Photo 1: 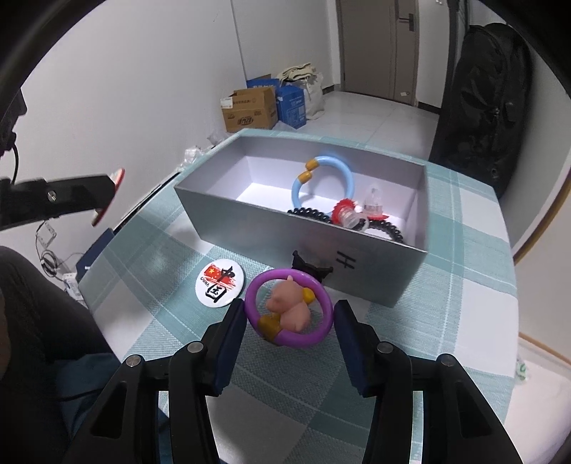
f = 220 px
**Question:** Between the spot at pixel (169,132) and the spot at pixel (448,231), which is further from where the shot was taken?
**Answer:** the spot at pixel (169,132)

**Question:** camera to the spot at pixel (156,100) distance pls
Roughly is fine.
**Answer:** about 704 mm

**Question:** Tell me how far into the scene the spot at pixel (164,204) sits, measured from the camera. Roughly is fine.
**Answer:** about 245 mm

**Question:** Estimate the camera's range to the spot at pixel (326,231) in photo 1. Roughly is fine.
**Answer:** about 114 mm

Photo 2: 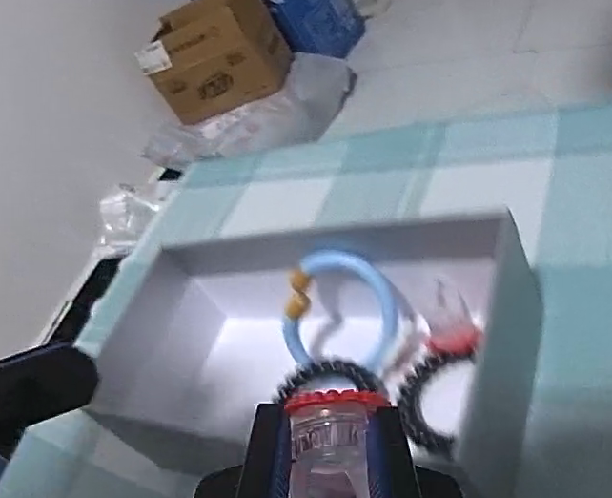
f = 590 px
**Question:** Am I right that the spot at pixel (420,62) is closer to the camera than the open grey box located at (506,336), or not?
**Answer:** no

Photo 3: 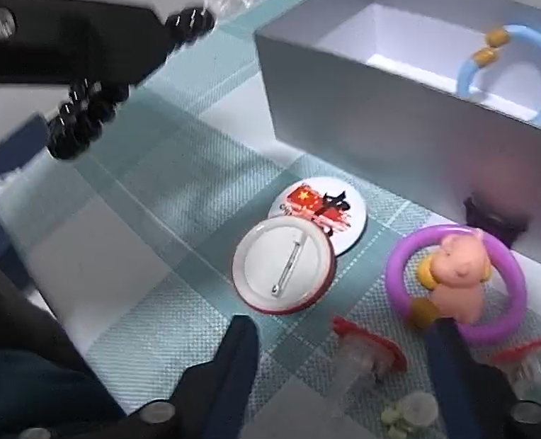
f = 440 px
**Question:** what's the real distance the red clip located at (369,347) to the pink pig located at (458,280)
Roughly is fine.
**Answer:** about 38 mm

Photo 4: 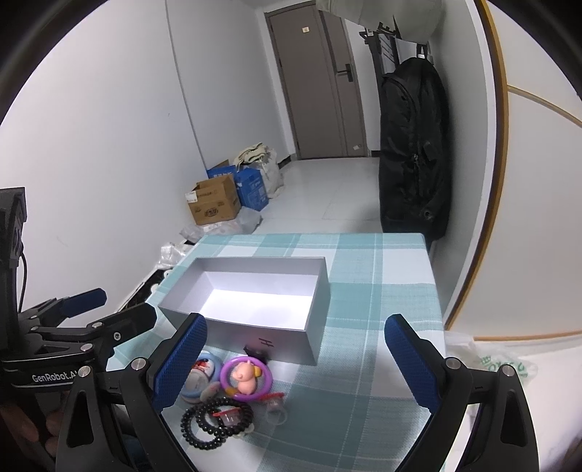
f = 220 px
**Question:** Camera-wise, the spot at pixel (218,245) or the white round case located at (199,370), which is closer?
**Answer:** the white round case located at (199,370)

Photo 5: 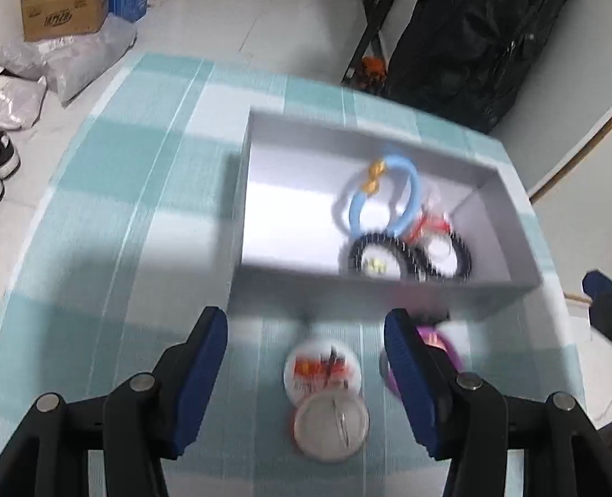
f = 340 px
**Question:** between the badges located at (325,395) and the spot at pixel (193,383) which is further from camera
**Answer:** the badges located at (325,395)

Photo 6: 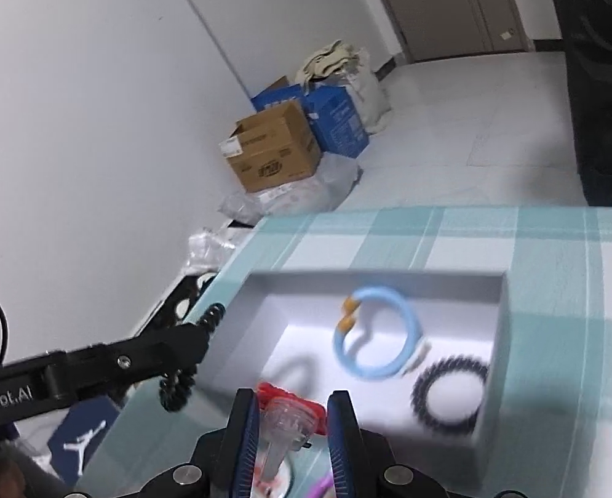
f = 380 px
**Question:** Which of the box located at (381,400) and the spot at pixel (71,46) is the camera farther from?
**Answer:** the spot at pixel (71,46)

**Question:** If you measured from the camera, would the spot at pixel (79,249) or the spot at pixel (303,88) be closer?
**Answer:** the spot at pixel (79,249)

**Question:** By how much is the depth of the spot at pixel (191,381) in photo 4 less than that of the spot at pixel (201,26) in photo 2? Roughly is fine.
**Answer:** 941 mm

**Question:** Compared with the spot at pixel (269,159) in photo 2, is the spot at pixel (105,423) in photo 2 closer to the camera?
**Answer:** yes

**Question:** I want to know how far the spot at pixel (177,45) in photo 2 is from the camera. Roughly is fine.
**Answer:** about 1173 mm

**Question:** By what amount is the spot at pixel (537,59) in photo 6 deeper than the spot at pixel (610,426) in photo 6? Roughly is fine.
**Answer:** about 1537 mm

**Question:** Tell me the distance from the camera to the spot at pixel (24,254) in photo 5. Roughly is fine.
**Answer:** about 150 mm

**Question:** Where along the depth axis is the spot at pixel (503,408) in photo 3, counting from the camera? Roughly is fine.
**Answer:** about 71 mm

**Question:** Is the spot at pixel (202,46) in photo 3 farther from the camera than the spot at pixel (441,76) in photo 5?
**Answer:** no

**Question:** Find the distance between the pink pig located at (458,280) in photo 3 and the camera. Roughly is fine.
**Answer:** about 138 mm

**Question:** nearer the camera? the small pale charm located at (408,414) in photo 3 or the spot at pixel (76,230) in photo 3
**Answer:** the small pale charm located at (408,414) in photo 3

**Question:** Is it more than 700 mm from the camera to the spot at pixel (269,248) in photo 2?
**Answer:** no

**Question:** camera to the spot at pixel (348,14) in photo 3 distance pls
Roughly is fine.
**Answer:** about 219 mm

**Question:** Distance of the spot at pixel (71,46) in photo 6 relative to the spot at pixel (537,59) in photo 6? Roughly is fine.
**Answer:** about 2199 mm

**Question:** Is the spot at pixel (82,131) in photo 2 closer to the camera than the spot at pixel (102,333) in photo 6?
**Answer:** no

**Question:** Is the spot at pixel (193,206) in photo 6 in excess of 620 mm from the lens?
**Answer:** yes

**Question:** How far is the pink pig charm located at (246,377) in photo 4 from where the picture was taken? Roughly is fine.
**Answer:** about 185 mm

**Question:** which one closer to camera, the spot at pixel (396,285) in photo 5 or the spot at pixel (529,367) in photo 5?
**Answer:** the spot at pixel (396,285) in photo 5

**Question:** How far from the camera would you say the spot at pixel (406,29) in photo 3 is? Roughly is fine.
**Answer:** about 228 mm

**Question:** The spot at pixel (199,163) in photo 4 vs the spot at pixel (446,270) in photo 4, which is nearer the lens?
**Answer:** the spot at pixel (446,270) in photo 4

